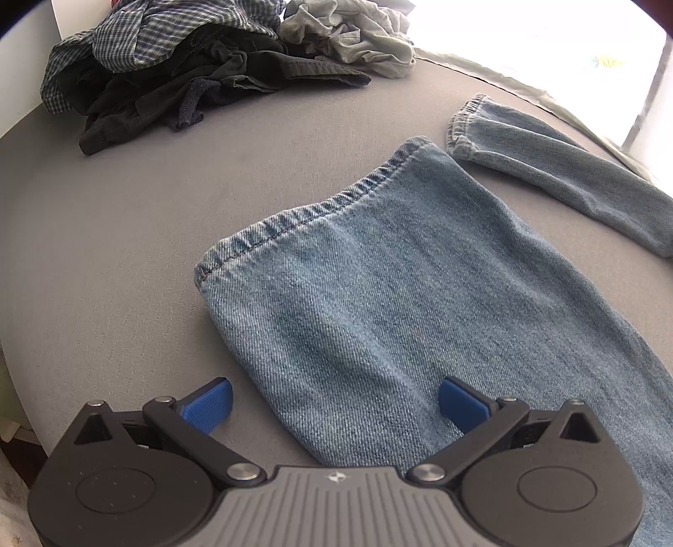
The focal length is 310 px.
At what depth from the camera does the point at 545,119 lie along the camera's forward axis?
0.336 metres

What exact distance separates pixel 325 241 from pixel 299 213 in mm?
24

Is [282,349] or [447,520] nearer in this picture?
[447,520]

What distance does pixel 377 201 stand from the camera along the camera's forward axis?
207 millimetres

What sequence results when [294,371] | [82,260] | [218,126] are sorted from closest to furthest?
[294,371]
[82,260]
[218,126]

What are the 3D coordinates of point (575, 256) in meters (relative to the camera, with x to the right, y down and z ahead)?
(0.191, -0.041, 0.196)

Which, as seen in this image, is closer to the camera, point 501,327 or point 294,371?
point 294,371

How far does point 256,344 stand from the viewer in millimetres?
145

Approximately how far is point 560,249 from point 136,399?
31.1 centimetres

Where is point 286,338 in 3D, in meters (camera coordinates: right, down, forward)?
(-0.024, 0.015, 0.149)

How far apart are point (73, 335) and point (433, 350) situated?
0.242 m

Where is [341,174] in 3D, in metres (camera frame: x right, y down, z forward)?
(0.004, -0.106, 0.237)

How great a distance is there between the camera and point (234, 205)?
0.222 m

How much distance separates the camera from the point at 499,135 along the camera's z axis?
0.814 ft

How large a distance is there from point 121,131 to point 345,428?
1.376ft

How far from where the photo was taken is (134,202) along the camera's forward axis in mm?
234

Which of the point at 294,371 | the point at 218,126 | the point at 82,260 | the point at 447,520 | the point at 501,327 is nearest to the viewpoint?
the point at 447,520

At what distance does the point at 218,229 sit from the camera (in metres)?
0.211

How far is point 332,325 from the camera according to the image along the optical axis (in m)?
0.149

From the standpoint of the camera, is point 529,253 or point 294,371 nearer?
point 294,371

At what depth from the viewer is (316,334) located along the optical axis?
0.486 ft

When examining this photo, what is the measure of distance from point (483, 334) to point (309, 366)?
98 millimetres

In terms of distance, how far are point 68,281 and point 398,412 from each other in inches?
10.58
